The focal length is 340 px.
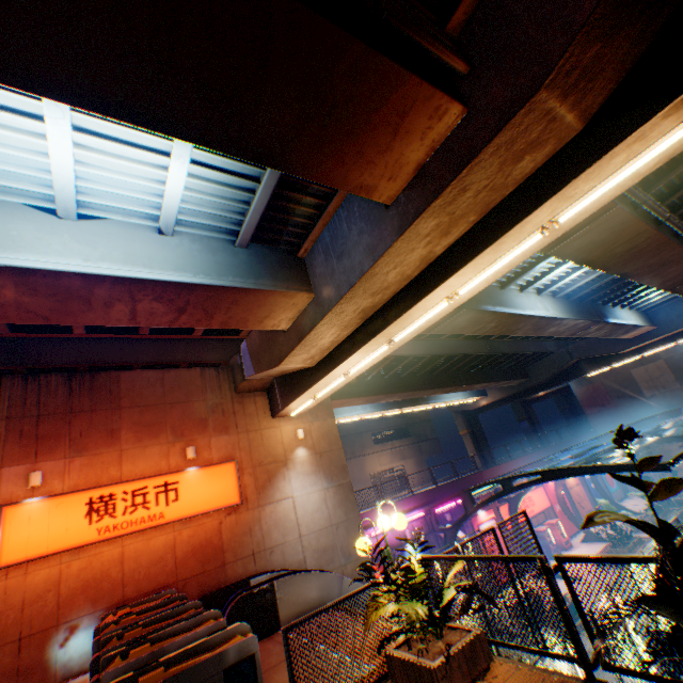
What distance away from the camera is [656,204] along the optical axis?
12086 millimetres

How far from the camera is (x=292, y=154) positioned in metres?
5.45

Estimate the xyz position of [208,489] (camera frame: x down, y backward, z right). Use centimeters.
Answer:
(546, -1261, -491)

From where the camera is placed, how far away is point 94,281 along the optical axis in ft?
22.5

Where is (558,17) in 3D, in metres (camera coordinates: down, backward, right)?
(-4.17, -4.39, 2.79)

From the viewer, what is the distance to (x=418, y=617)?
4.52 metres

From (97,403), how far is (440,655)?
12801 millimetres

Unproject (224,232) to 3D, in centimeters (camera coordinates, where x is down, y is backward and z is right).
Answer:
(-280, -873, -299)

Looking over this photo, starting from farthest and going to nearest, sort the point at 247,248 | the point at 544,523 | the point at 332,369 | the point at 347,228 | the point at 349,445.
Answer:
the point at 349,445, the point at 544,523, the point at 332,369, the point at 247,248, the point at 347,228

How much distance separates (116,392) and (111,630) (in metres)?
7.32

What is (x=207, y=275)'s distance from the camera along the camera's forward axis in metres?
7.96

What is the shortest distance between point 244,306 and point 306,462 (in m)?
8.87

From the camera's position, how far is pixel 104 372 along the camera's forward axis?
12750mm

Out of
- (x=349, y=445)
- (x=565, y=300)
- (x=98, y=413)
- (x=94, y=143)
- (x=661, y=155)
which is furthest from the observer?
(x=349, y=445)

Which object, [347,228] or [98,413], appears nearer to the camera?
[347,228]

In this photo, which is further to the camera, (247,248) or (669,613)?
(247,248)

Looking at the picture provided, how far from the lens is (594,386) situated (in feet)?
131

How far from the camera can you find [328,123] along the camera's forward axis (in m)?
5.14

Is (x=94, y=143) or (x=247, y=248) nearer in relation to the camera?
(x=94, y=143)

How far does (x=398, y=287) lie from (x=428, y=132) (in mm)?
3587

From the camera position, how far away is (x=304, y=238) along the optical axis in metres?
9.55

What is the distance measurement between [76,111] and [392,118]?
16.5 ft

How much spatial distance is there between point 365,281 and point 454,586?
5876 millimetres
